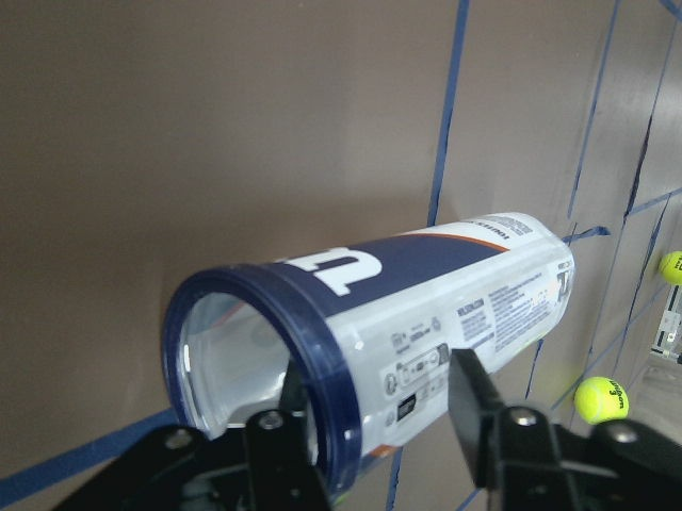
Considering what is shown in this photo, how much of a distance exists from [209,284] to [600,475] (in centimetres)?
10.6

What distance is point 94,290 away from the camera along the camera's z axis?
0.484ft

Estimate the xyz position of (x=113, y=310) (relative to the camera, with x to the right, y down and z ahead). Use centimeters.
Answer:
(-7.3, 1.8, 15.4)

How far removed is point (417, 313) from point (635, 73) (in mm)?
495

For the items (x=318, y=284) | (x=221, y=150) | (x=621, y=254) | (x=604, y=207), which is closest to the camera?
(x=318, y=284)

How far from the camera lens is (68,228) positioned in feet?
0.452

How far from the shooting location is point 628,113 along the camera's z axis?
1.732 ft

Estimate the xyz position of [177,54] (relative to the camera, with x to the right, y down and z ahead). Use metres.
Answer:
(-0.051, -0.059, 0.148)

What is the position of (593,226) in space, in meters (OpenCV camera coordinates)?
(0.264, -0.030, 0.541)

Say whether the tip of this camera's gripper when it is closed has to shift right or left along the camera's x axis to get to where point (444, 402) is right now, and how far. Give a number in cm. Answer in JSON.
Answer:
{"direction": "right", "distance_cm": 2.0}

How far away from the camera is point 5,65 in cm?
11.7

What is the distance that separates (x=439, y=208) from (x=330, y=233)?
0.295 ft

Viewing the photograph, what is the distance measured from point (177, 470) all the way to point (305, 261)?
0.226ft

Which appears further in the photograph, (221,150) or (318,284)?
(221,150)

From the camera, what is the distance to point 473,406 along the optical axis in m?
0.119

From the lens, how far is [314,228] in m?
0.212

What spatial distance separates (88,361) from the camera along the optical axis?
15.2 centimetres

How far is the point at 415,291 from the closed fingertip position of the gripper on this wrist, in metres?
0.028

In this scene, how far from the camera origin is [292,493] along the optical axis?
0.262ft

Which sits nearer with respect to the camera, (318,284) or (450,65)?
(318,284)

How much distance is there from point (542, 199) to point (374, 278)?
0.299 m

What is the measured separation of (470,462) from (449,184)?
190 millimetres

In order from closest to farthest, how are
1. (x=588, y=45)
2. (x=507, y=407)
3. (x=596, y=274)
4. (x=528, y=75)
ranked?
(x=507, y=407)
(x=528, y=75)
(x=588, y=45)
(x=596, y=274)

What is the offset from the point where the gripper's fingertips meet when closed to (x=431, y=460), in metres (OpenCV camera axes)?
(0.049, 0.116, 0.214)

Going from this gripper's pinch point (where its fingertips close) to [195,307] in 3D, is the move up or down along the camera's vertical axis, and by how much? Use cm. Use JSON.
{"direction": "up", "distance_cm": 2.2}

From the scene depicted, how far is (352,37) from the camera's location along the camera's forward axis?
0.199 metres

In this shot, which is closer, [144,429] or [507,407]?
[507,407]
